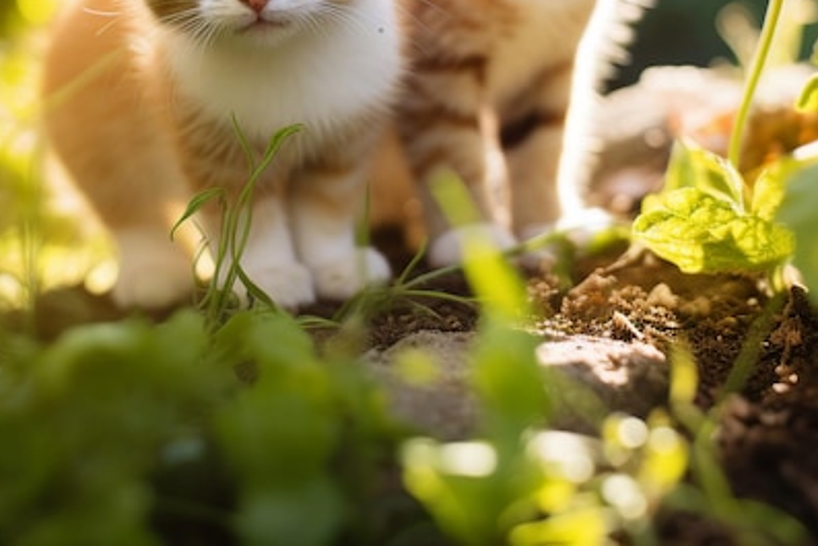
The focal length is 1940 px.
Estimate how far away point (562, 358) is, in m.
0.39
